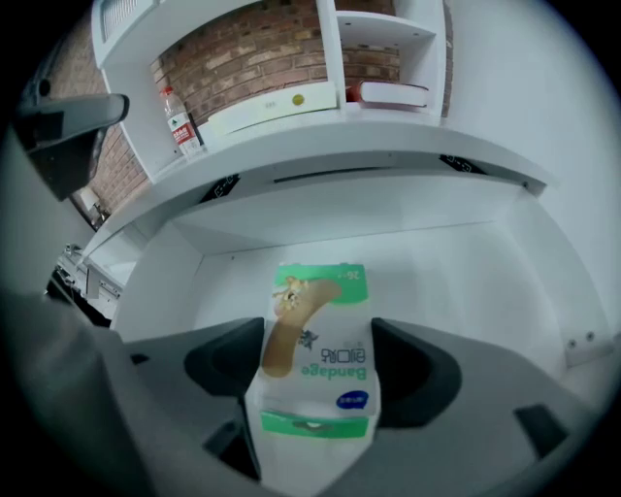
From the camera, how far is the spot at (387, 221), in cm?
It's about 15.8 cm away.

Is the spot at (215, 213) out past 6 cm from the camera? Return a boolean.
True

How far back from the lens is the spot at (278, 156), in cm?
The depth is 6.8 cm.

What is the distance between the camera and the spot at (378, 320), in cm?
Roughly 8.0 cm from the viewpoint.

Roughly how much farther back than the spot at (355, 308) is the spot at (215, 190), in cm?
Just about 18.5 cm.

